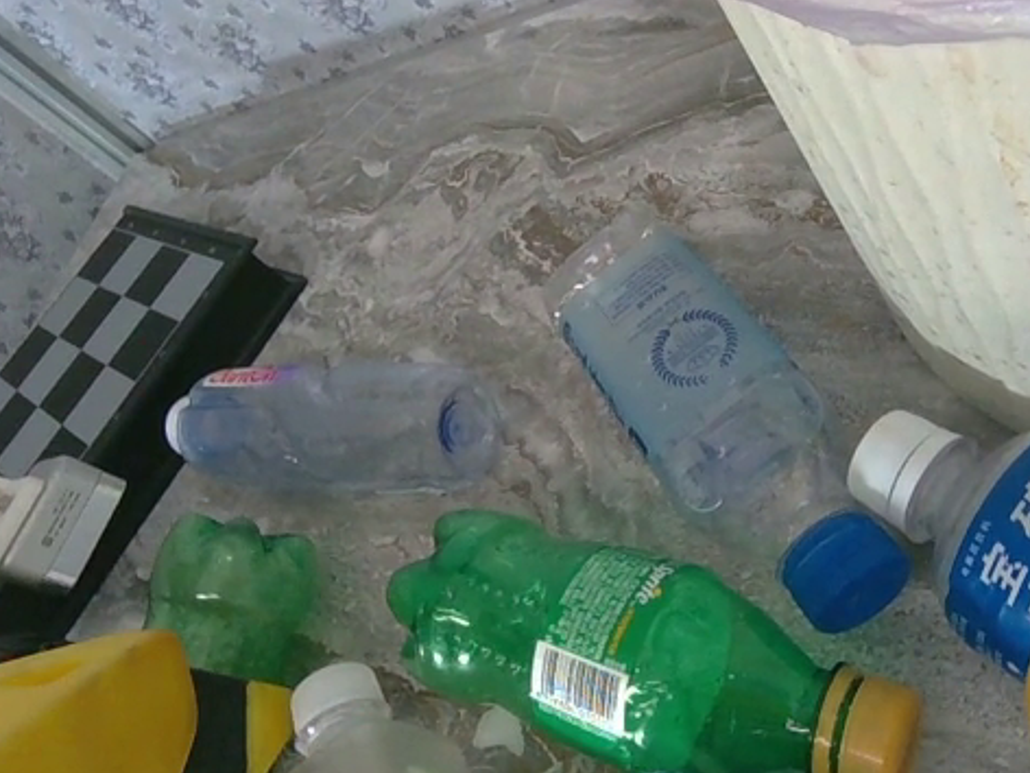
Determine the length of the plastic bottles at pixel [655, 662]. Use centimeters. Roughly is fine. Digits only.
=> 16
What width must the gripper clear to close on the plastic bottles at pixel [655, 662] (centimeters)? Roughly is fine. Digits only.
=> 6
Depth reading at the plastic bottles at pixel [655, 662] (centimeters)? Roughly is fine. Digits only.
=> 22
